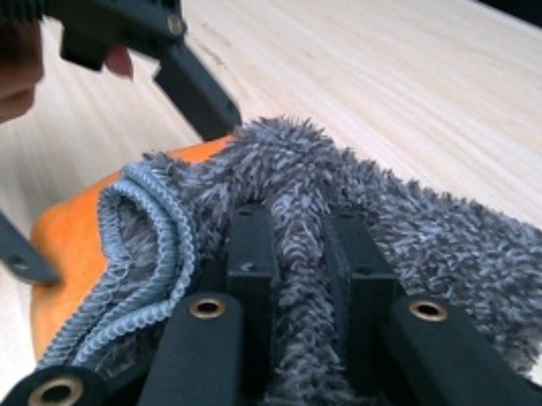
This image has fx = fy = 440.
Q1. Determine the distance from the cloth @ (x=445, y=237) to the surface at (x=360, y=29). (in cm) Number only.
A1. 42.4

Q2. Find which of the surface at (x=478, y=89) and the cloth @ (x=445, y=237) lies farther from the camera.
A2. surface at (x=478, y=89)

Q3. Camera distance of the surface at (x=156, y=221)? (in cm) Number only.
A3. 9.5

